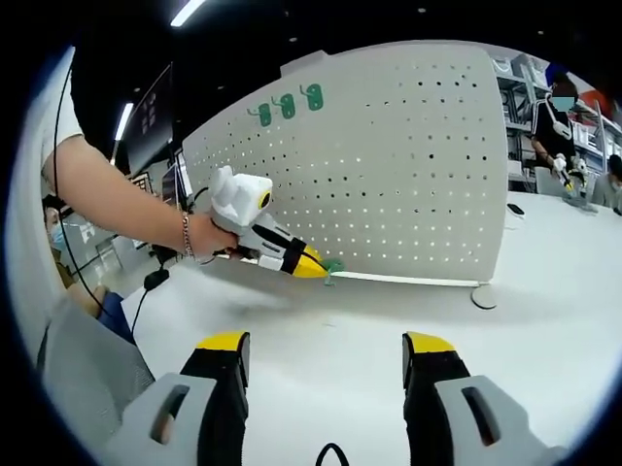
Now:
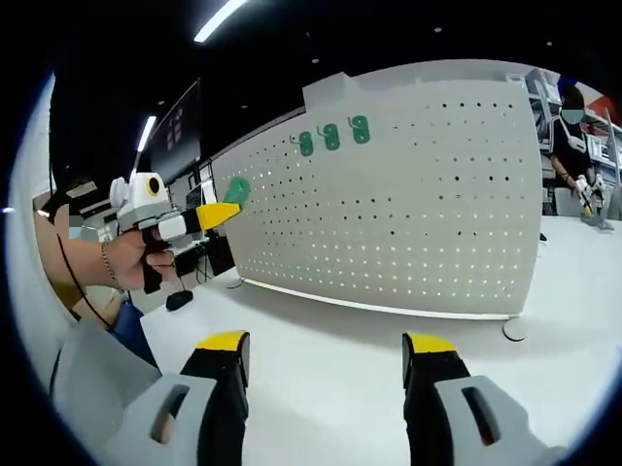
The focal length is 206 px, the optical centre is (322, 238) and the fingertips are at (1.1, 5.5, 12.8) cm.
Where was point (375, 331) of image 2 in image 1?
[345, 297]
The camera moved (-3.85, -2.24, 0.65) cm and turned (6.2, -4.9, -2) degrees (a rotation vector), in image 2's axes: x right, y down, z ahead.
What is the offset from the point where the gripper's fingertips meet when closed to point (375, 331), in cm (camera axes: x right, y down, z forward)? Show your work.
In image 1: (345, 297)
Lens distortion: too large to triangulate
Depth by eye ≈ 31.1 cm
Right of the camera ≈ 8.9 cm
Down from the camera ≈ 15.5 cm
From the fingertips = (right, down, depth) − fingertips = (8.9, 15.5, 31.1) − (1.1, 5.5, 12.8) = (7.8, 10.0, 18.3) cm
Is that point where the fingertips would close? no
